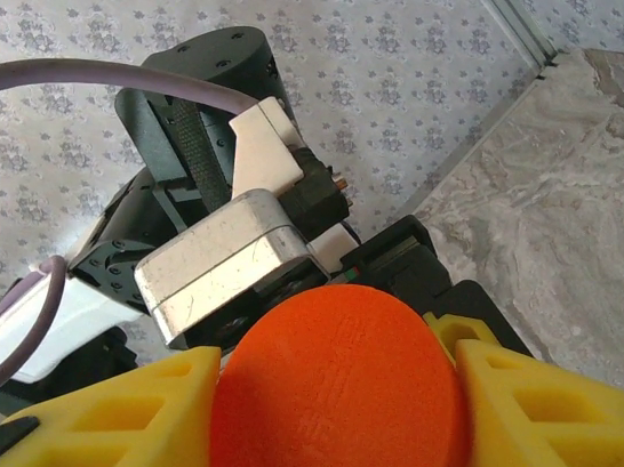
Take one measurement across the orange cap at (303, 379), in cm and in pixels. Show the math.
Real size ≈ 4.3 cm
Edges: (220, 379), (457, 379)
Apparent size = 457 - 220 = 237 px
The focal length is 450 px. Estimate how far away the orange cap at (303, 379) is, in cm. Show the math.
Depth = focal length × real size / apparent size = 450 × 4.3 / 237 = 8.2 cm
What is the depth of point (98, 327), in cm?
31.3
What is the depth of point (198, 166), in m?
0.179
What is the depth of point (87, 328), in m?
0.315
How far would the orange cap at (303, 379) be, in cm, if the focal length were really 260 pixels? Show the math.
Depth = focal length × real size / apparent size = 260 × 4.3 / 237 = 4.7 cm
